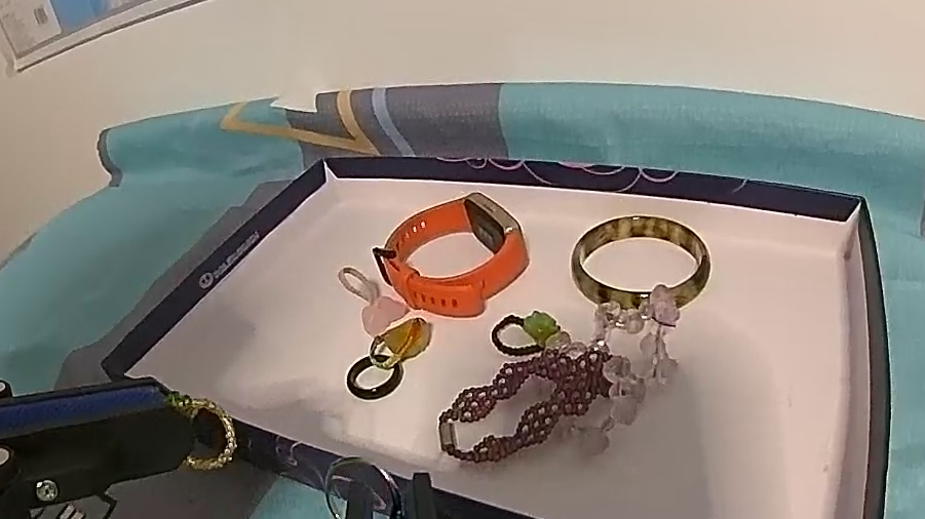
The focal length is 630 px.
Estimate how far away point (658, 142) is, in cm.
30.9
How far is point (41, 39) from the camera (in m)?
0.570
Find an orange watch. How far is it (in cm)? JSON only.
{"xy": [461, 294], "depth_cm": 25.7}
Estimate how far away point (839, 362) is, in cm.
19.1
